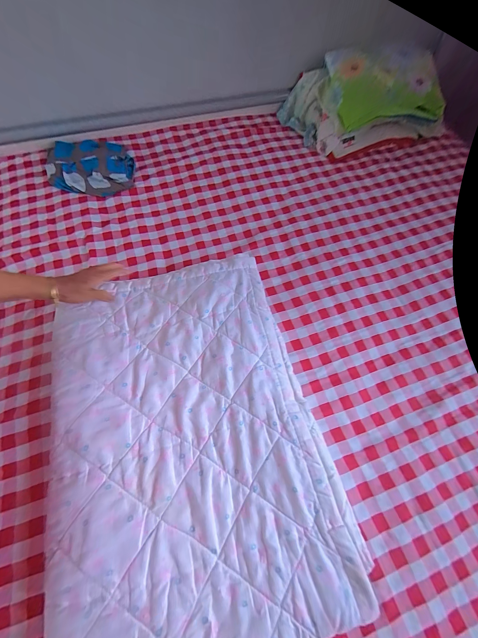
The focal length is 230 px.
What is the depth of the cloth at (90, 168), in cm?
74.8
